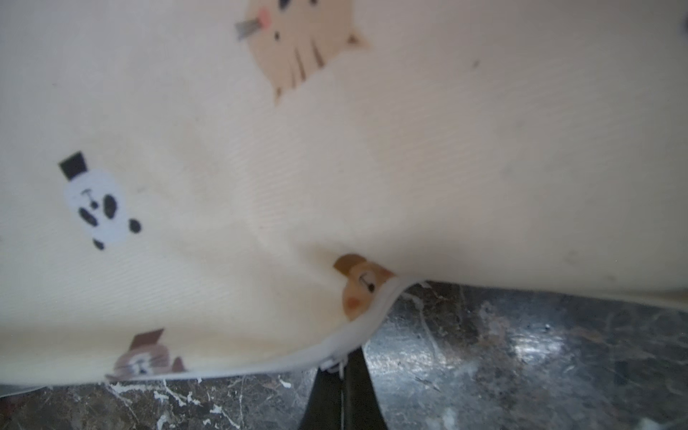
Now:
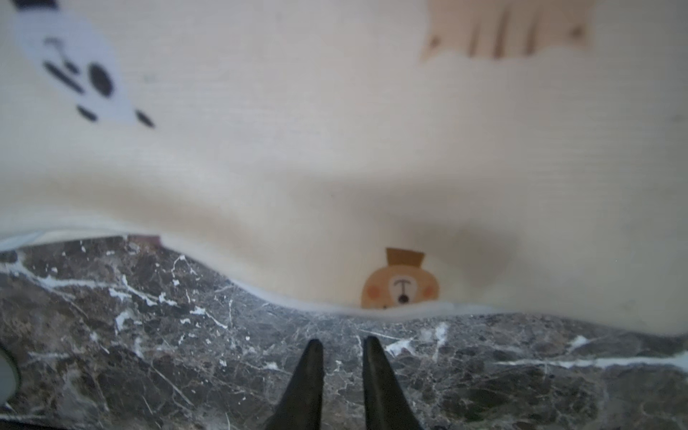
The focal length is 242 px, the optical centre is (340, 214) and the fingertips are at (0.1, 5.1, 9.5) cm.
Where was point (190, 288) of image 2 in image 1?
[209, 386]
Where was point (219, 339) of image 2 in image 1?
out of view
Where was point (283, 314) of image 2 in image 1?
[285, 408]
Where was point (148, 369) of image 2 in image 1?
out of view
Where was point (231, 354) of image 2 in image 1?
out of view
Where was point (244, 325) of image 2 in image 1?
[253, 424]
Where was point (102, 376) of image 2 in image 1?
out of view
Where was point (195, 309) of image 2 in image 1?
[213, 407]
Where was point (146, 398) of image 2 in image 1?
out of view
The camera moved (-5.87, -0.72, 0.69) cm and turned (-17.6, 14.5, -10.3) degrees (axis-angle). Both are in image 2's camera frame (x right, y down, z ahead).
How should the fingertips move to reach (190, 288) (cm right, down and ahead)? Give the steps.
Same point in image 1: (209, 386)
Lens distortion: small
Without the rotation = (209, 386) rotated by (17.6, -14.5, 10.3) degrees = (119, 282)
Parallax in x = 119 - 190 = -71 px
Pixels from centre = 119 - 340 = -221 px
Depth = (focal length * move right - pixels from centre * move ahead) / parallax = (242 * (-5.87) - (-221) * 0.69) / (-71) = (-1420.54 - (-152.49)) / (-71) = -1268.05 / (-71) = 17.9 cm
Right of the camera: about -11.2 cm
Down from the camera: about 5.2 cm
From the fingertips = (right, down, depth) - fingertips = (-11.2, 5.2, 17.9) - (0.1, 5.1, 9.5) = (-11.3, 0.1, 8.4) cm
Between the fingers? no
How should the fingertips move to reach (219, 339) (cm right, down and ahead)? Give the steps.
Same point in image 1: out of view, so can't triangulate
Depth: about 18.5 cm
Right of the camera: about -9.4 cm
Down from the camera: about 9.0 cm
From the fingertips = (right, down, depth) - fingertips = (-9.4, 9.0, 18.5) - (0.1, 5.1, 9.5) = (-9.5, 3.9, 9.0) cm
Between the fingers? no
